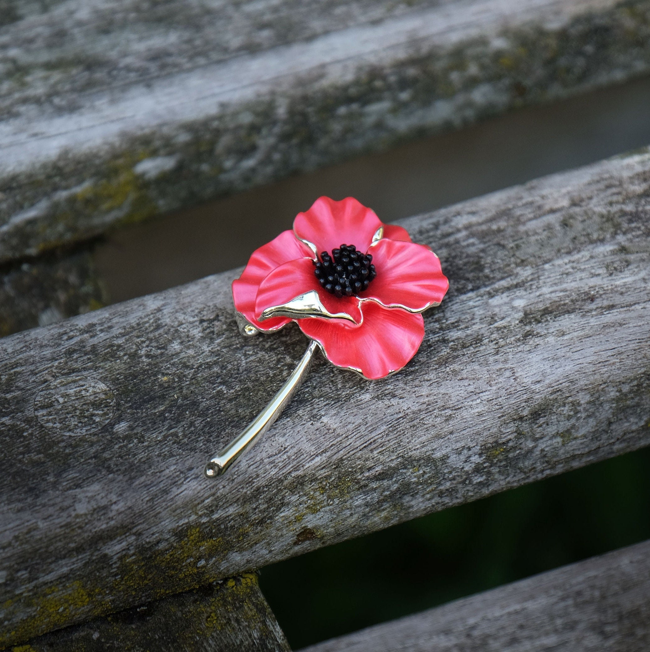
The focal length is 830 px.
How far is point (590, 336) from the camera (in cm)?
17.4
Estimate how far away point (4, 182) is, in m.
0.198
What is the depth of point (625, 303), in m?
0.177
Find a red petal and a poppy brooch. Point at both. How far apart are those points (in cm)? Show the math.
Red petal: pixel (369, 339), depth ≈ 16.9 cm
Poppy brooch: pixel (336, 299), depth ≈ 17.0 cm
Gap in the image plane ≈ 1.1 cm
Depth gap = 17.0 - 16.9 = 0.1 cm
Straight-line distance = √(gap in the image plane² + depth gap²) = √(1.1² + 0.1²) = 1.1 cm
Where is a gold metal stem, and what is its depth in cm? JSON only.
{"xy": [262, 418], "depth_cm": 16.0}
